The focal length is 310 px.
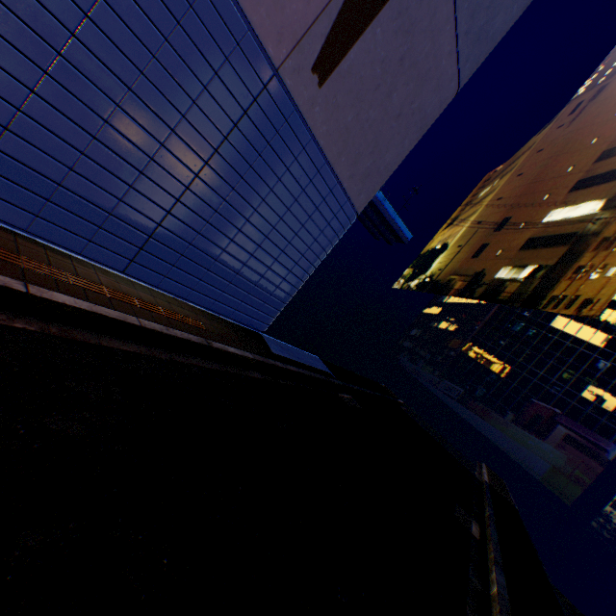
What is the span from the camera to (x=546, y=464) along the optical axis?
78375 mm

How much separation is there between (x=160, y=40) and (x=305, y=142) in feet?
10.0

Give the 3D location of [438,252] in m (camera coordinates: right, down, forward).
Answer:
(18.68, -7.93, 44.12)

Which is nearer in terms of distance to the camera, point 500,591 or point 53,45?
point 53,45

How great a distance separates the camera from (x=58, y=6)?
137 inches

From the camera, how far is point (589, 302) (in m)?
17.8

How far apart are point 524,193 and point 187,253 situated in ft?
131

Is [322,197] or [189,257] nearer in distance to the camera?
[189,257]

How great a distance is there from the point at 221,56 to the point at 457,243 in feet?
136

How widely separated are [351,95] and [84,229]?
19.2 ft

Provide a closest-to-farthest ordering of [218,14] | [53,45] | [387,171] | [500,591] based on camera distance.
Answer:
[53,45], [218,14], [500,591], [387,171]

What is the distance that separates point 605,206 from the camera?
22047 millimetres

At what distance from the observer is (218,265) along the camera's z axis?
22.6 ft

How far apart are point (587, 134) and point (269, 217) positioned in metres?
41.0

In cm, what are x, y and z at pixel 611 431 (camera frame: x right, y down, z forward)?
(7259, 2957, 7362)

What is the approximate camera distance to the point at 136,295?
5.26m

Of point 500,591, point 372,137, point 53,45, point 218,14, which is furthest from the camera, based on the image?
point 372,137

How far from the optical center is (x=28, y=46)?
3.51 meters

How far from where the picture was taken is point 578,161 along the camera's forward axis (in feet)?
95.7

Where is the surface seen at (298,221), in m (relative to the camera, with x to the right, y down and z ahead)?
(-0.23, -2.15, 7.68)

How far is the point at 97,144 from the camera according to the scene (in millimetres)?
4383

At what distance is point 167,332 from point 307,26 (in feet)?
18.7
